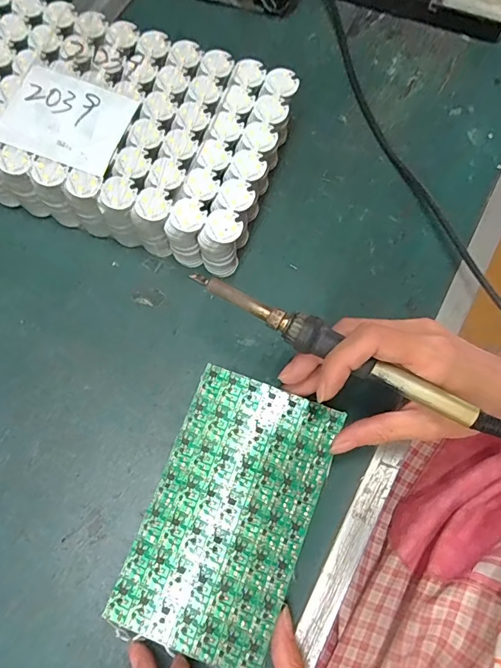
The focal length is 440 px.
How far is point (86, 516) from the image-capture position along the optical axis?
27.6cm

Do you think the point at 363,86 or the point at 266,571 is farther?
the point at 363,86

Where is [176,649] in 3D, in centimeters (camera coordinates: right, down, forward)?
(-4.3, 18.4, 23.5)

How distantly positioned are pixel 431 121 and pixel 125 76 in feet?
0.836

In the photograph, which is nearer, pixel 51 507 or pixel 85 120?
pixel 51 507

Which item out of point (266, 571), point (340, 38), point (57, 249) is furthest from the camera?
point (340, 38)

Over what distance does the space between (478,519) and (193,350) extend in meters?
0.281

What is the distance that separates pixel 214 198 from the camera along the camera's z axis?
1.007ft

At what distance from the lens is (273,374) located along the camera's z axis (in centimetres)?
31.4

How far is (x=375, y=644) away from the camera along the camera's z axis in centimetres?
34.6

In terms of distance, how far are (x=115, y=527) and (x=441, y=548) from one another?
10.35 inches

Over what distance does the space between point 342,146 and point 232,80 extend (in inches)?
4.15

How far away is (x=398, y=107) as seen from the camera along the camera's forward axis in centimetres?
40.5

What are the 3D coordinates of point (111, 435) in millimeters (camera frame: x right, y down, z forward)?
(-97, 72, 295)

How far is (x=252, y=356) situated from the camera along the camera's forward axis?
319 mm

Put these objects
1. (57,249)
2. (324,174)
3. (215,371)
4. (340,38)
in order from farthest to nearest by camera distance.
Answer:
(340,38) > (324,174) > (57,249) > (215,371)

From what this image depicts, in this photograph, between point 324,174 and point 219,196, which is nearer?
point 219,196

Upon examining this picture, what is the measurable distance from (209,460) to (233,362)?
0.076 metres

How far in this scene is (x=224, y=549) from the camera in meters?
0.255

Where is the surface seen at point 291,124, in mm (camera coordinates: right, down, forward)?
(34, -175, 392)

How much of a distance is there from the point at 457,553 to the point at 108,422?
29.4cm

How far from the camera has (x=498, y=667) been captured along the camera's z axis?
0.773 feet

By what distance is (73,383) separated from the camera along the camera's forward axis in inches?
12.07
